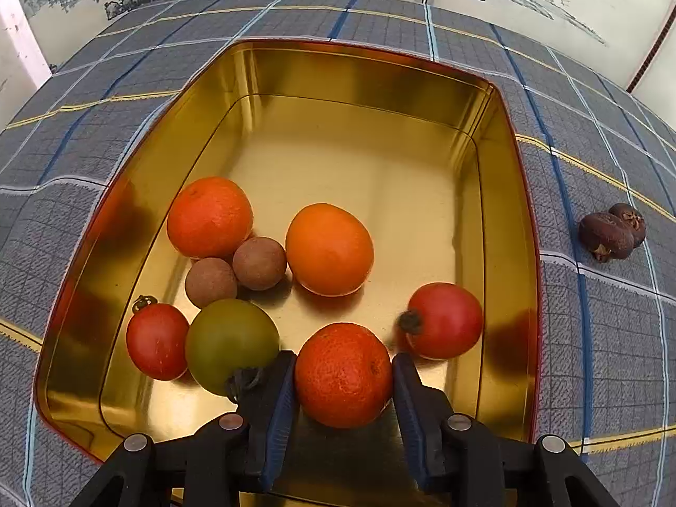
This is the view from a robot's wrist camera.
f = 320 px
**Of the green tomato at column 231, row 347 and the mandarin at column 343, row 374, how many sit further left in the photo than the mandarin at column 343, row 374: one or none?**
one

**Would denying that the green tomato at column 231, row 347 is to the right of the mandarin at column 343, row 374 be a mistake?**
no

